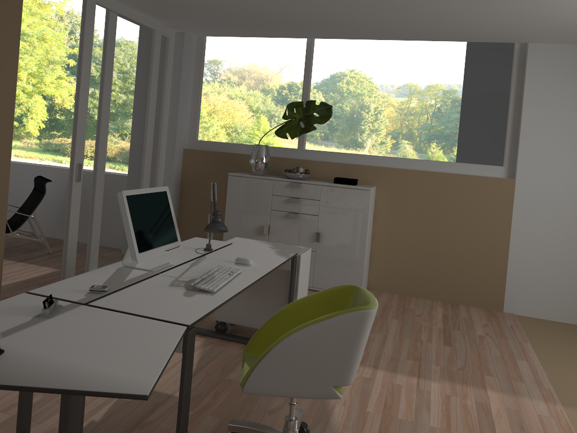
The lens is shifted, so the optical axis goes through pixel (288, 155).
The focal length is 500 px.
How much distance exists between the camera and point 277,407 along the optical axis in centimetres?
272

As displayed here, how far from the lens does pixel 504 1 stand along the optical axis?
365 cm

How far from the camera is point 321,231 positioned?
4986 mm

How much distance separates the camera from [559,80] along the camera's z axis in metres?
4.72

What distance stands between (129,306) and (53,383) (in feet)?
2.23

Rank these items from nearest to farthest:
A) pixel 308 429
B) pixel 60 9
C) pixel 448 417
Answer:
pixel 308 429 → pixel 448 417 → pixel 60 9

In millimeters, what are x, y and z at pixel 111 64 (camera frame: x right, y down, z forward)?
(-1644, -840, 4600)

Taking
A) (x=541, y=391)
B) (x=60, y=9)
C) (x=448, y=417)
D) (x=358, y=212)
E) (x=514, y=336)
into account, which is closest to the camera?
(x=448, y=417)

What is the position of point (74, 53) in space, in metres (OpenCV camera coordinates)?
(-5.38, -2.54, 12.47)

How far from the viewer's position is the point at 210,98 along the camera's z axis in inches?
232

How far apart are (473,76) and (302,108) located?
177cm

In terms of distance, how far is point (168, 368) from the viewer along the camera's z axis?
3.07 m

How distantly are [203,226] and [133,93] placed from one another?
69.0 inches

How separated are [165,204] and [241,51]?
3208mm

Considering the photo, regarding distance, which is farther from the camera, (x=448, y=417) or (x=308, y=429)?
(x=448, y=417)

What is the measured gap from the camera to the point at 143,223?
2695 mm

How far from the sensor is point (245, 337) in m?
3.58

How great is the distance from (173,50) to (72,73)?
26.2 ft

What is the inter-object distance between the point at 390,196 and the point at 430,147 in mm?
653

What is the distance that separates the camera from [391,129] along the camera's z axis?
5275 millimetres

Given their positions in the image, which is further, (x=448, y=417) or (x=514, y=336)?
(x=514, y=336)

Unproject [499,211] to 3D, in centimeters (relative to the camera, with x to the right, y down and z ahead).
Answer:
(207, 55, 486)

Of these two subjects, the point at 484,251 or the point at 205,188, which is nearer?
the point at 484,251
